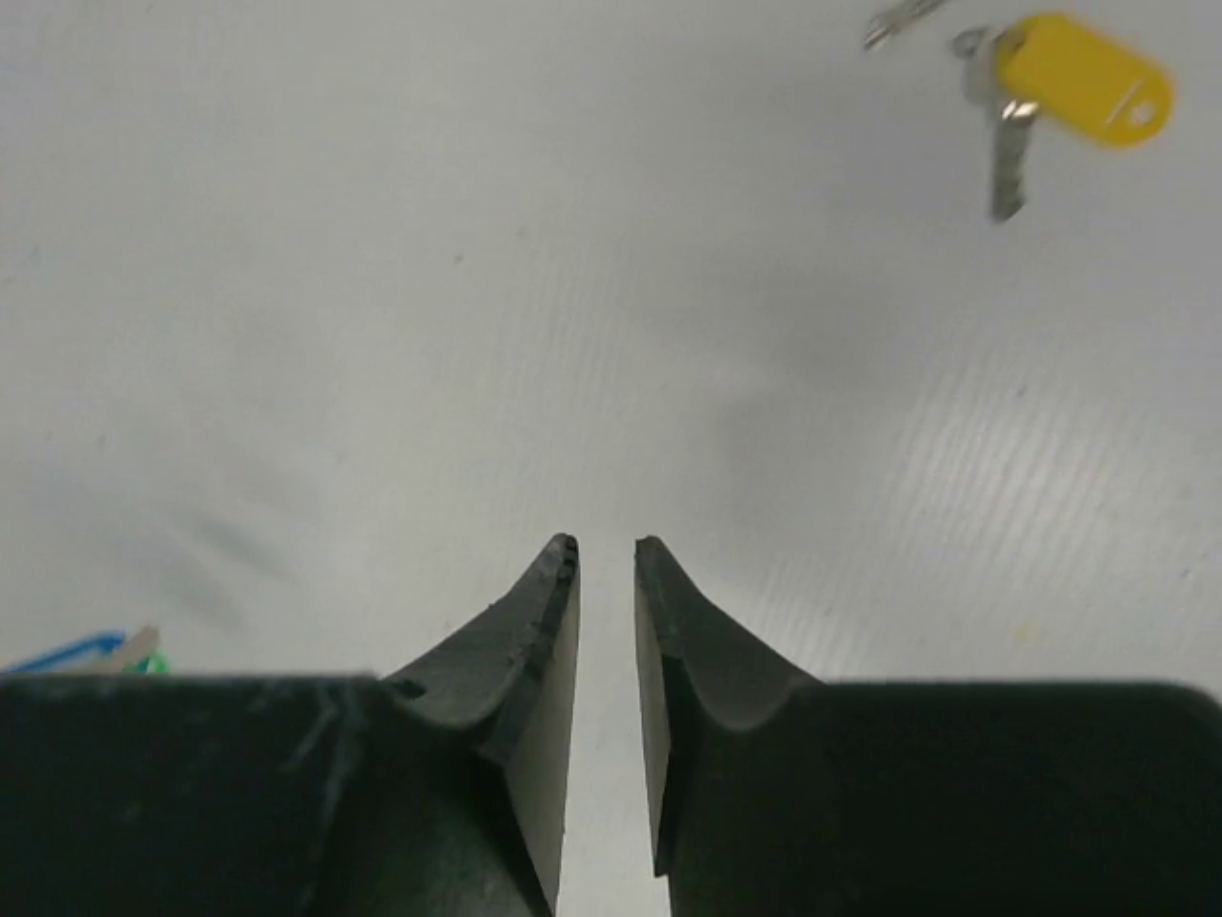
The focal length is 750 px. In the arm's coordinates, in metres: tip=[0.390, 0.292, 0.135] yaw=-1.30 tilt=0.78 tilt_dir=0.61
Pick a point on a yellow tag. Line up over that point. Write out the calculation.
Yellow tag: at (1089, 81)
Going straight down, the gripper lands at: (714, 466)
Error right in the picture ≈ 0.103 m
Error up in the picture ≈ 0.115 m
Picture right, in the arm's axes = (cos(yaw), sin(yaw)) = (cos(-1.30), sin(-1.30)) = (0.267, -0.964)
Picture up, in the arm's axes = (-sin(yaw), cos(yaw)) = (0.964, 0.267)
Move = error right × picture right + error up × picture up = 0.103 × (0.267, -0.964) + 0.115 × (0.964, 0.267) = (0.138, -0.069) m
Goal = tip + move = (0.390, 0.292) + (0.138, -0.069) = (0.528, 0.223) m
Length of the move = √(0.138² + (-0.069)²) = 0.154 m
Lined up before the move (within 0.02 m)? 0.154 ≥ 0.02, so no
